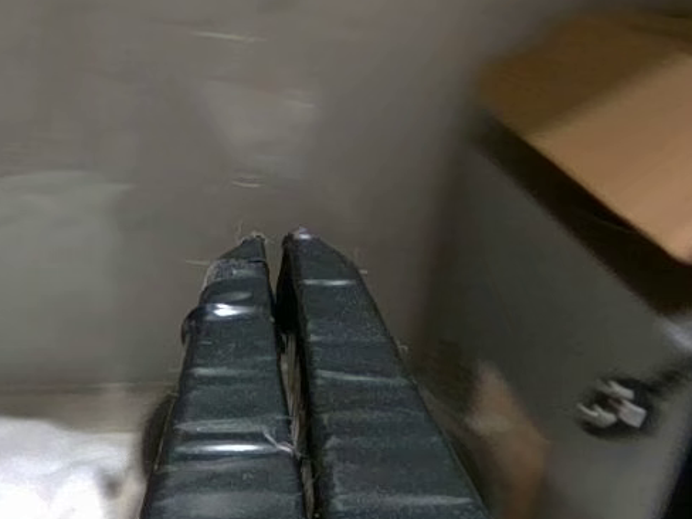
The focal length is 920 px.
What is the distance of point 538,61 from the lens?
743 millimetres

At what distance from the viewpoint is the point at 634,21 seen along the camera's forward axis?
730mm

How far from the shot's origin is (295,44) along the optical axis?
0.73 meters

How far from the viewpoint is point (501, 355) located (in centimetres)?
69.8

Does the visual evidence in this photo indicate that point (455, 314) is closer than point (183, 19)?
No

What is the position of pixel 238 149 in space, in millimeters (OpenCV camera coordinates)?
(-91, -90, 749)

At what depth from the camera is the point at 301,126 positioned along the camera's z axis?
0.76m

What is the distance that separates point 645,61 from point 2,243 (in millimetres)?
500

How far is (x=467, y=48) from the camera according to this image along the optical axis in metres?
0.77

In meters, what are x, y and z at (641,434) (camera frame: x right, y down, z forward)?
(0.156, 0.095, 0.515)

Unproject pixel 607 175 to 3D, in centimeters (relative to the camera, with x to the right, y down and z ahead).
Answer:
(14.6, -4.7, 55.3)

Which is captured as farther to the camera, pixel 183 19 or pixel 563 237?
pixel 183 19

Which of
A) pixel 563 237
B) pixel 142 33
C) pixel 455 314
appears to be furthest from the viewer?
pixel 455 314

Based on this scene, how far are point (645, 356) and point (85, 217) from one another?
1.463 ft

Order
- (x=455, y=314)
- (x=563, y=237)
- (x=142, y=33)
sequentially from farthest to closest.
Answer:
1. (x=455, y=314)
2. (x=142, y=33)
3. (x=563, y=237)

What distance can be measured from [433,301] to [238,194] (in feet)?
0.68

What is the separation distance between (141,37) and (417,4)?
21.8 centimetres

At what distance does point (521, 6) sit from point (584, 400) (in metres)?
0.34

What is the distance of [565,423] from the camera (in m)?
0.60

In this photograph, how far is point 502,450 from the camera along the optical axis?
27.24 inches

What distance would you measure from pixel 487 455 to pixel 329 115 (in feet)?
0.98

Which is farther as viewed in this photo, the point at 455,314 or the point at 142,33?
the point at 455,314

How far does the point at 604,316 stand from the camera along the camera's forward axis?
0.55m
